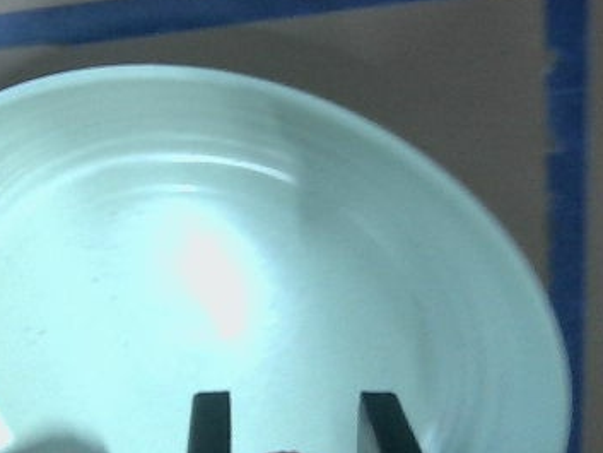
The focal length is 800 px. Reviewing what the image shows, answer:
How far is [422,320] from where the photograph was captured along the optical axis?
21.6 cm

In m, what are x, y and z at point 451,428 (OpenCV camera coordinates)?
(0.043, 0.057, 0.230)

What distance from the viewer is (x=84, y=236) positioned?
0.214 meters

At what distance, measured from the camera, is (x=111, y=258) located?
21.7 cm

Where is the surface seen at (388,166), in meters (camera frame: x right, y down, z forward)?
(0.020, -0.014, 0.188)

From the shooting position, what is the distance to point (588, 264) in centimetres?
21.9

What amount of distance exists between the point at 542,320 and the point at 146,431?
12.2cm

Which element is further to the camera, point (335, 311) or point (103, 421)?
point (103, 421)

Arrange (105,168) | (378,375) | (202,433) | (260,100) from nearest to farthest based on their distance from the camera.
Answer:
(202,433) < (260,100) < (105,168) < (378,375)

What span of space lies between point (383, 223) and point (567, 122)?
0.168ft

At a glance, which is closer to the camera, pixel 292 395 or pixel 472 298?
pixel 472 298

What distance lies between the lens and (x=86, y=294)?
22.2 cm

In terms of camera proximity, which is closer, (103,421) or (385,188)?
(385,188)

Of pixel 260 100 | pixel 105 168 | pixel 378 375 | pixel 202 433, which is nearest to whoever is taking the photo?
pixel 202 433

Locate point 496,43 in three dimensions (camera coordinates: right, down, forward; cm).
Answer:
(4.6, -4.3, 19.4)

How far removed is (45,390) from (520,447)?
0.139 metres

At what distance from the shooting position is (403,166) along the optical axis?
186mm

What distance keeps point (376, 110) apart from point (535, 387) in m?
0.082

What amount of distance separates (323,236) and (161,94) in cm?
5.6

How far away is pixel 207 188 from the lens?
204mm

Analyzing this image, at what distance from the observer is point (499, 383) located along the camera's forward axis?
0.217 metres

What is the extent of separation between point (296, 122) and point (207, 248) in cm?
4.8

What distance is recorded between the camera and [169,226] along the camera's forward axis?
0.692 feet
